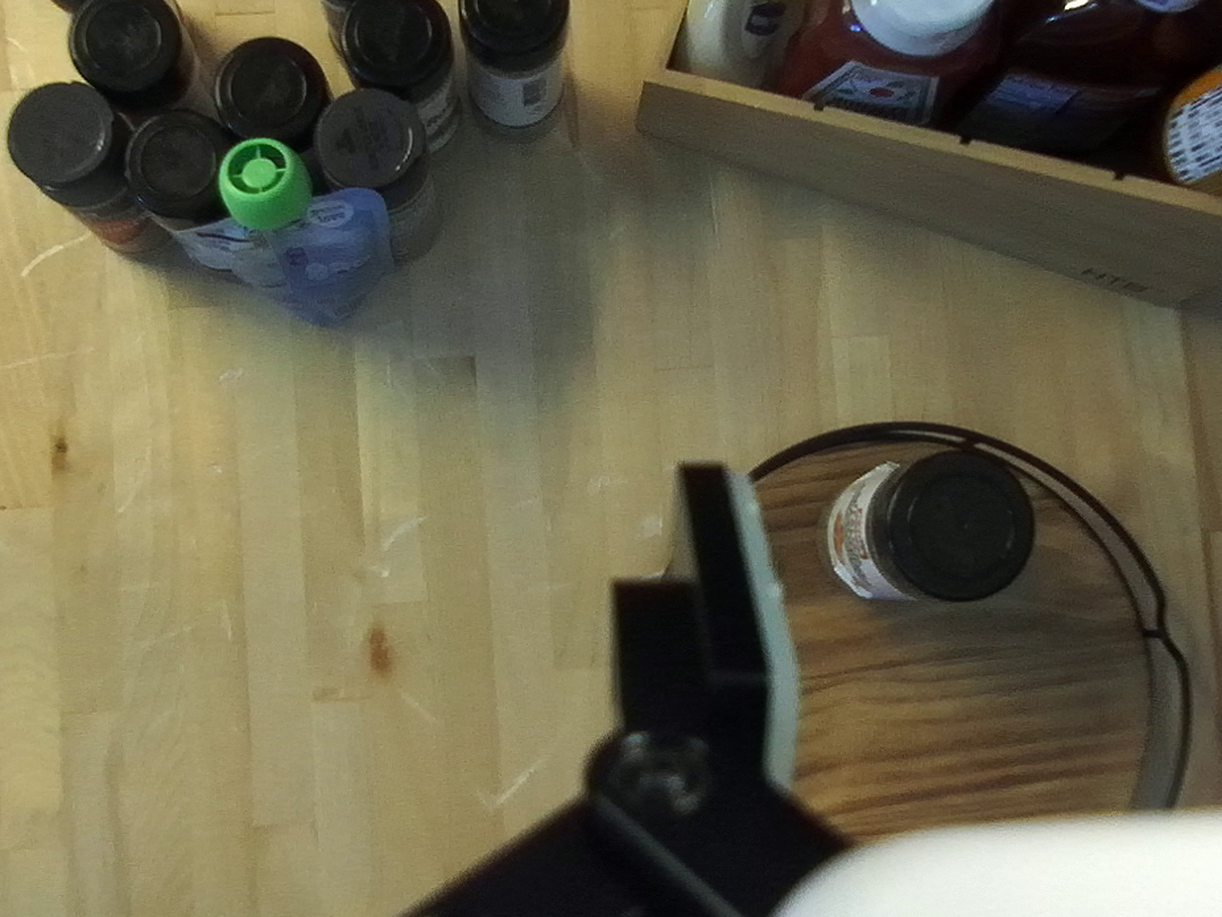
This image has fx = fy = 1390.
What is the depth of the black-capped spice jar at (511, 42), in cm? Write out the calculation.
True size: about 4.0 cm
Edges: (463, 42), (564, 42)
Size in pixels = 564 - 463 = 101 px
Depth = focal length * true size / size in pixels = 1390 * 4.0 / 101 = 55.0 cm
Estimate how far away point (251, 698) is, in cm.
63.3
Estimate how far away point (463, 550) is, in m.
0.64
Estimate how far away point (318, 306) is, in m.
0.63
